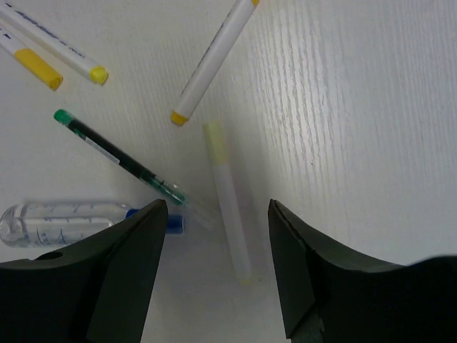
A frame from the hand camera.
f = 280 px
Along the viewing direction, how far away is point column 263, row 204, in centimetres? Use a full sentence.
Point column 263, row 204 appears at a camera distance of 20.5 centimeters.

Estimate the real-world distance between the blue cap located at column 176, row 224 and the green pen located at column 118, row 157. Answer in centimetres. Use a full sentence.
The real-world distance between the blue cap located at column 176, row 224 and the green pen located at column 118, row 157 is approximately 6.4 centimeters.

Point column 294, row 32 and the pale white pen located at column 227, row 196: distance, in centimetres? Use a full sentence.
A straight line from point column 294, row 32 to the pale white pen located at column 227, row 196 would be 12.1 centimeters long.

